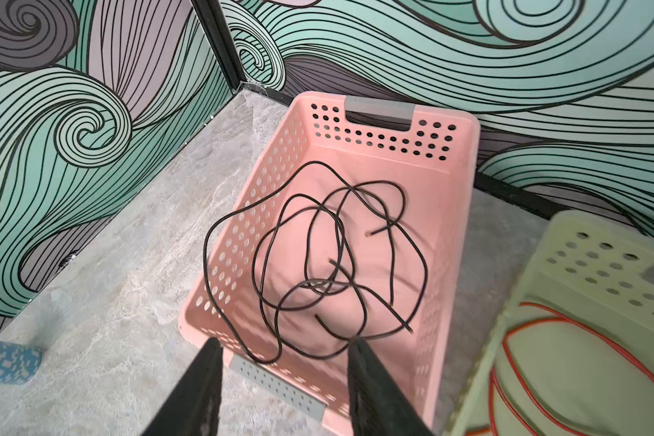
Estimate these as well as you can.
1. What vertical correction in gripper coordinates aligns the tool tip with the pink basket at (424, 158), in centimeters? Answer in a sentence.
The up/down move of the end effector in its own frame that lines it up with the pink basket at (424, 158) is 4.5 cm down.
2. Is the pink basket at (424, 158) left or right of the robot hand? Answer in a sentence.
Horizontally, the pink basket at (424, 158) is offset from the gripper to the right.
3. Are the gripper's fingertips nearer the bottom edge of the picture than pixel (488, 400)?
No.
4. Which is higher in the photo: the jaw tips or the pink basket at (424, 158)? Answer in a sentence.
The pink basket at (424, 158) is higher in the photo.
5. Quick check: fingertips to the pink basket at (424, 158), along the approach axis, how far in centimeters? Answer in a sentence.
The axial distance from the jaws to the pink basket at (424, 158) is 27.6 cm.
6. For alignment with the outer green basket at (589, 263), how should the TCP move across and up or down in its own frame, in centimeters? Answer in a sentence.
In the tool frame, pointing the fingers straight at the outer green basket at (589, 263) calls for a shift of 26.1 cm right and 7.7 cm down.
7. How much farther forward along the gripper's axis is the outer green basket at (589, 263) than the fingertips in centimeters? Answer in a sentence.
Along the tool axis, the outer green basket at (589, 263) sits beyond the tool tip by 13.0 cm.
